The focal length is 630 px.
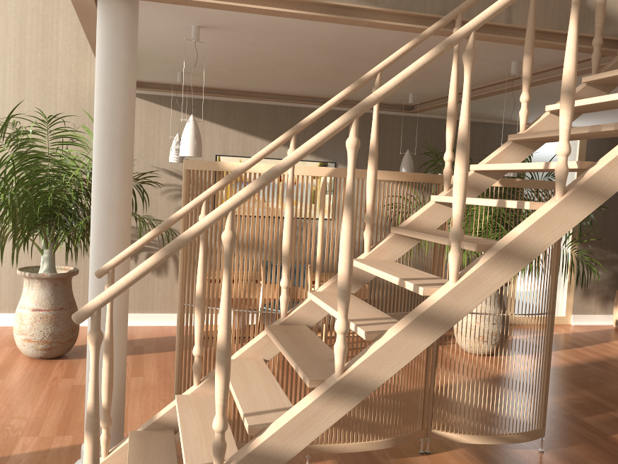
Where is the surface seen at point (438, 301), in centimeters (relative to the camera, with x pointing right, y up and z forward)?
(47, -25, 229)

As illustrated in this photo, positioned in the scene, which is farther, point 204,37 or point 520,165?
point 204,37

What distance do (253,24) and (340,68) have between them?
54.2 inches

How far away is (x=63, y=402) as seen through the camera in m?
4.20

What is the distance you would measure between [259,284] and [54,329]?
251 cm

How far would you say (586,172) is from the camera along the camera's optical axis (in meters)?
2.46

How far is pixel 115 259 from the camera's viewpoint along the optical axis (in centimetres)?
290

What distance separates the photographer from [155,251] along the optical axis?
6460mm

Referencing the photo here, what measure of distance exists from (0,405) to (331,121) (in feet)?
14.0

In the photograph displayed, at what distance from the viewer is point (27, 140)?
492 cm

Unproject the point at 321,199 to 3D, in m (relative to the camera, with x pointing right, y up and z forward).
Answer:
(0.06, 0.17, 3.28)

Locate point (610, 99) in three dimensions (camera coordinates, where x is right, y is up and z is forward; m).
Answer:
(1.39, 0.61, 2.91)

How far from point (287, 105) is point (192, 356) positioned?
3.87 metres

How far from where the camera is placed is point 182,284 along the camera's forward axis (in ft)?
11.1

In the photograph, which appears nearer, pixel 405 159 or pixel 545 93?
pixel 545 93

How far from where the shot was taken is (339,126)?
2.15 m

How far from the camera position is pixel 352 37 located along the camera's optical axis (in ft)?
12.8

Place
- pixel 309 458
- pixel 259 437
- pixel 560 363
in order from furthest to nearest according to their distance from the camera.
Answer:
pixel 560 363, pixel 309 458, pixel 259 437

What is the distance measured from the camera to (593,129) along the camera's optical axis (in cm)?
271

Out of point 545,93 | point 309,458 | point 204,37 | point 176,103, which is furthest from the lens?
point 176,103

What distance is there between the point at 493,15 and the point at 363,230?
1386 mm

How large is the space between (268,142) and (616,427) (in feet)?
13.6

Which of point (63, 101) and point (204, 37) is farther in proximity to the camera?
point (63, 101)
